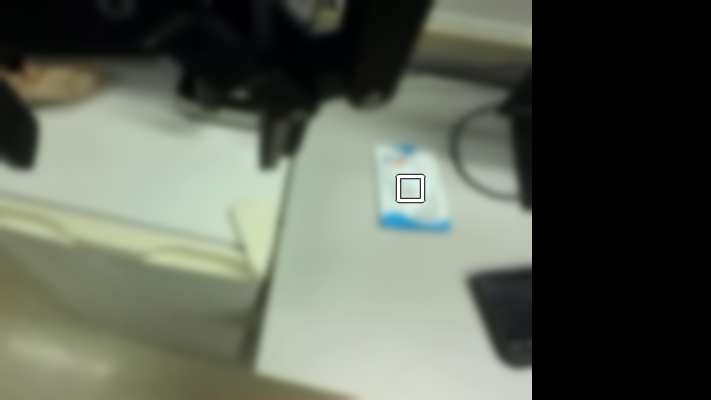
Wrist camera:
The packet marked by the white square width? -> 12.3 cm.
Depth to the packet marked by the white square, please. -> 75.6 cm.
